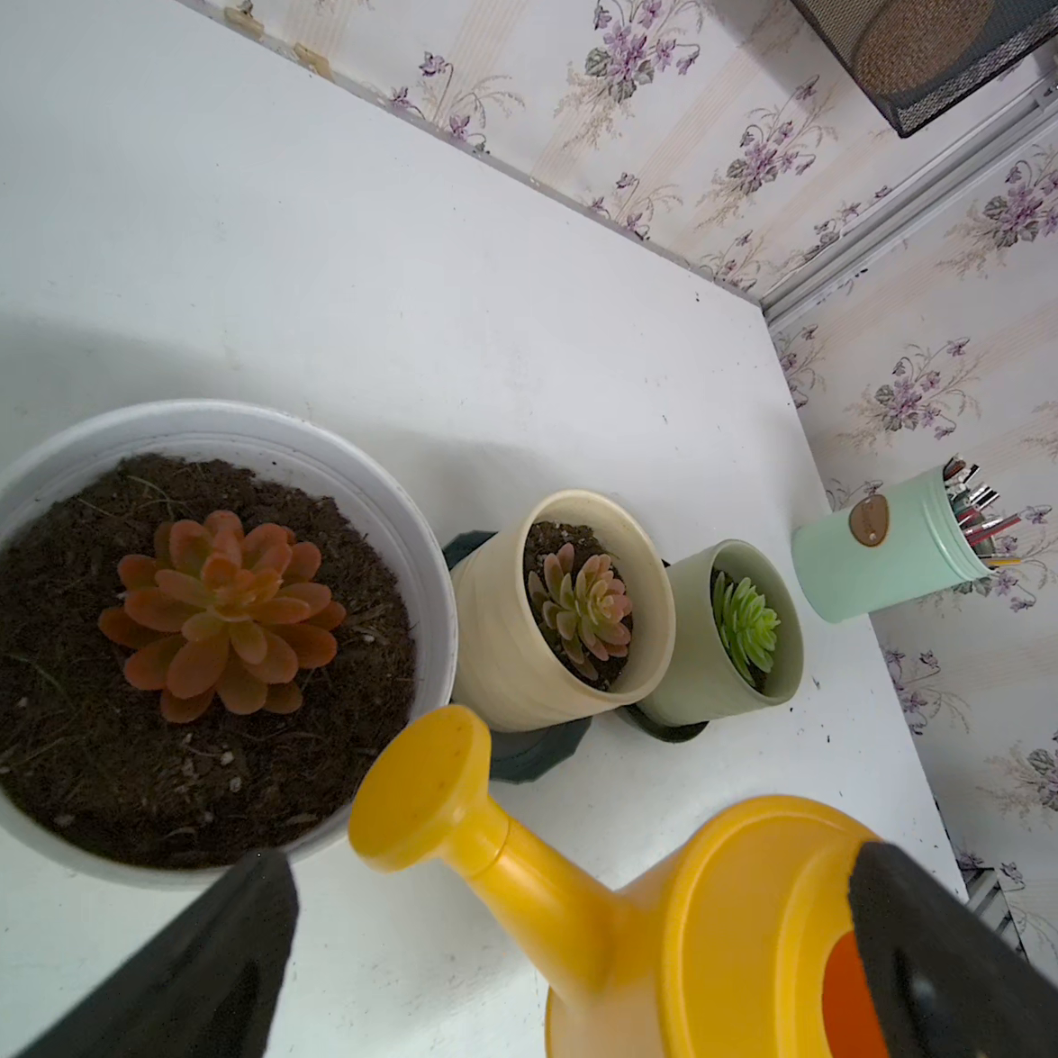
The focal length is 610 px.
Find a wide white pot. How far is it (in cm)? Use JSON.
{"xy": [192, 415], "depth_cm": 18.7}
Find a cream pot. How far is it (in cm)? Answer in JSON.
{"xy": [502, 640], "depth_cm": 27.4}
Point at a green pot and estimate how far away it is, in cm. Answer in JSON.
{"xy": [737, 622], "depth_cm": 38.2}
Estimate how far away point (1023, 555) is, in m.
0.696
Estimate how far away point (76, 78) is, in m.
0.322
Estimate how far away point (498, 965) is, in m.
0.302
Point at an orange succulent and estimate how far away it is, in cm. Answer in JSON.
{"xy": [224, 611], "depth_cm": 17.4}
